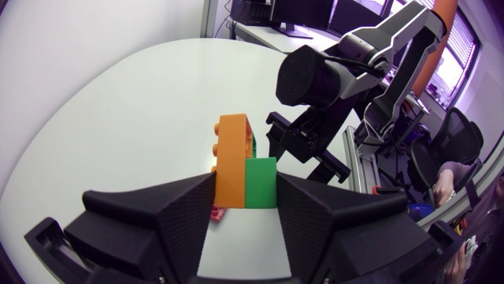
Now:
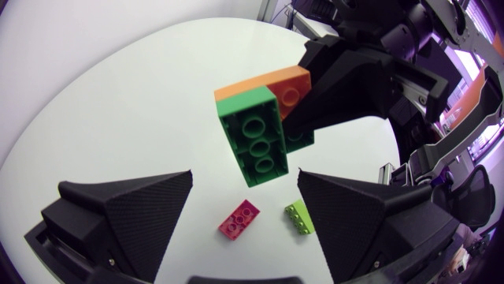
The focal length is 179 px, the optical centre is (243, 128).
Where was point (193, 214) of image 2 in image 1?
hidden
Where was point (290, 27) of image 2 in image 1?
[234, 37]
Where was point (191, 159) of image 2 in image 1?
[164, 162]
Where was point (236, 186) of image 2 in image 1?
hidden
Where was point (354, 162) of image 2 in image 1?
hidden
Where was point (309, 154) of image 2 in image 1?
hidden
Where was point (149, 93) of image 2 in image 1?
[117, 117]
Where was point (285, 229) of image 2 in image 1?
hidden
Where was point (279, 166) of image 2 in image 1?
moved
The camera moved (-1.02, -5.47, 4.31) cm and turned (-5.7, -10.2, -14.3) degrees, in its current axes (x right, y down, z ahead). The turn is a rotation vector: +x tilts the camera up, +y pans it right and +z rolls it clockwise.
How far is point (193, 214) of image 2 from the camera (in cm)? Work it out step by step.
Same point in image 1: hidden, so can't triangulate
Depth ≈ 25.5 cm
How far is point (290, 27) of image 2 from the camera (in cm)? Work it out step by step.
Same point in image 1: (234, 37)
Lens distortion: too large to triangulate
Depth ≈ 123.6 cm
